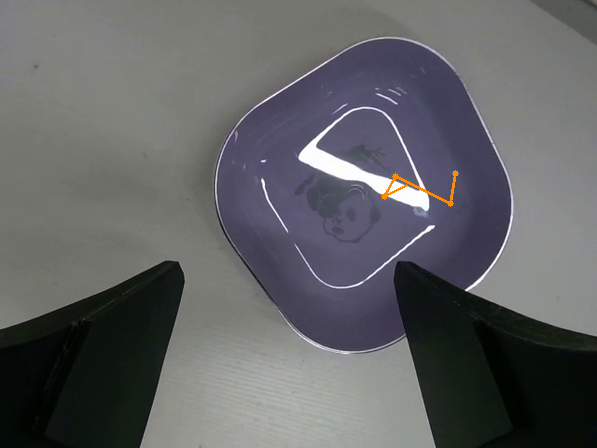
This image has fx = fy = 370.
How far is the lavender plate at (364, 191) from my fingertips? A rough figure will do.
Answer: 9 centimetres
